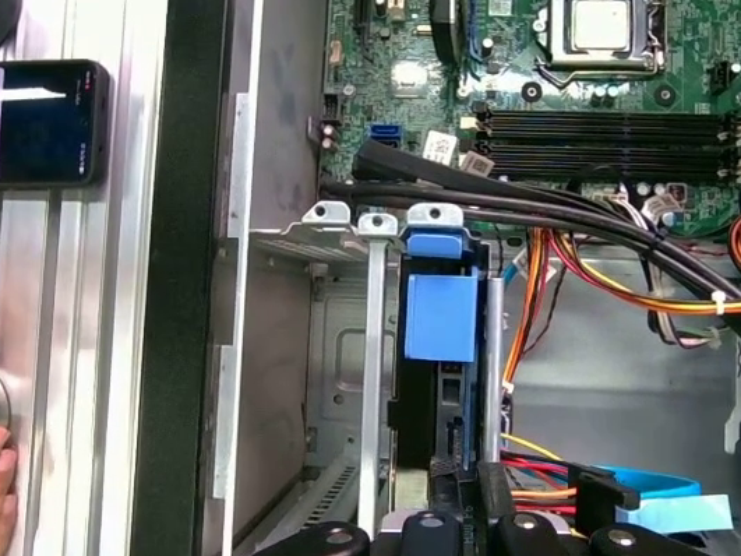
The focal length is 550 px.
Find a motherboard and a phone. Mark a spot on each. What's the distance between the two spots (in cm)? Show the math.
Motherboard: at (563, 56), depth ≈ 30.9 cm
Phone: at (48, 105), depth ≈ 33.4 cm
Difference in the image plane ≈ 31.0 cm
Depth difference = 33.4 − 30.9 = 2.5 cm
Straight-line distance = √(difference in the image plane² + depth difference²) = √(31.0² + 2.5²) = 31.1 cm
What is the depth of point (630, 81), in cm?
31.0
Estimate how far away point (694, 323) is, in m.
0.313
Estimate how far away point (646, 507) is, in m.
0.135
